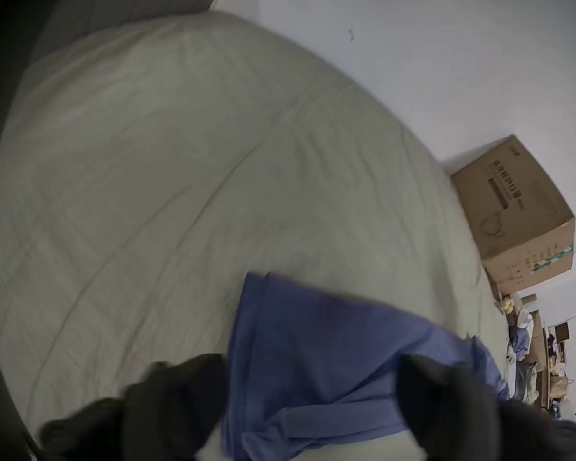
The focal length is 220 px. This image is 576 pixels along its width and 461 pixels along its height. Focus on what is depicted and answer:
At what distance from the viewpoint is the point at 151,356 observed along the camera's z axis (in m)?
0.11

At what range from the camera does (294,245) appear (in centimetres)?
21.9

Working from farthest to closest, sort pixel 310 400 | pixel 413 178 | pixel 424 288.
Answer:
1. pixel 413 178
2. pixel 424 288
3. pixel 310 400

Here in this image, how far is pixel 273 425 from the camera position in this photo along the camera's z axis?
0.12 meters

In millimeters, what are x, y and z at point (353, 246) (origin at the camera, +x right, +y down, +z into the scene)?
(80, 19, 262)

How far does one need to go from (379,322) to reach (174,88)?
1.309ft

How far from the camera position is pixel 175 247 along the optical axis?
6.32 inches

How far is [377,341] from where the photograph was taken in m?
0.20

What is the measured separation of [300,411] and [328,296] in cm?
10.9

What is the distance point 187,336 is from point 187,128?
0.21 m

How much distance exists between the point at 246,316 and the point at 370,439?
7.28 inches

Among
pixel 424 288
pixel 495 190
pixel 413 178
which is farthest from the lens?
pixel 495 190

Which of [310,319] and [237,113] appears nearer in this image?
[310,319]

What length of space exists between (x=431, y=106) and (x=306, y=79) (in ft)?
2.38

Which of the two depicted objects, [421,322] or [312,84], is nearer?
[421,322]

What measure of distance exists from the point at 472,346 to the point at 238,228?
52.0cm

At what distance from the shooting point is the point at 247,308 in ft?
0.53

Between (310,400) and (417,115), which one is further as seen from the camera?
(417,115)

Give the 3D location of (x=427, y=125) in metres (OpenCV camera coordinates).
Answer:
(0.666, -0.547, 0.877)

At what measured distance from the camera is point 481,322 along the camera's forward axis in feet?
1.40

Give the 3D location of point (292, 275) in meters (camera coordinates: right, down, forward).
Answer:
(0.004, 0.041, 0.201)

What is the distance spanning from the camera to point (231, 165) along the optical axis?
0.23 metres

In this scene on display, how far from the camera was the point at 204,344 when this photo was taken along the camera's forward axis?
13.7 cm
